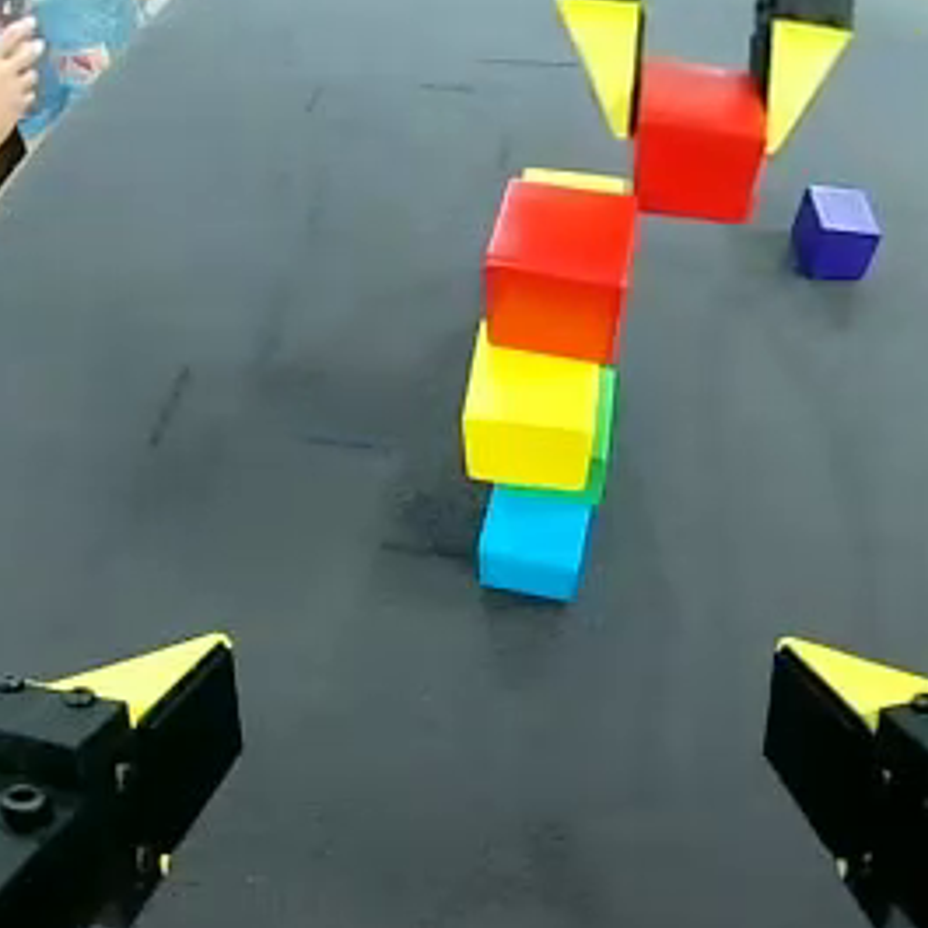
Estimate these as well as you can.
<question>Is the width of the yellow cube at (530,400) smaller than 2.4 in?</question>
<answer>yes</answer>
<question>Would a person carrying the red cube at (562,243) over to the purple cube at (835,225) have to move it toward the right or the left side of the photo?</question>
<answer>right</answer>
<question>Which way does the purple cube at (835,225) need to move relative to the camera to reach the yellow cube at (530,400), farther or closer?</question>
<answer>closer</answer>
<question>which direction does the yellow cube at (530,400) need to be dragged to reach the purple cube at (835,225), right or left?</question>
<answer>right</answer>
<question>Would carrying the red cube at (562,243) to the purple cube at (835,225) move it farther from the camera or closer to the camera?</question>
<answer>farther</answer>
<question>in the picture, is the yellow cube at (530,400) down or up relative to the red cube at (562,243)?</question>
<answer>down</answer>
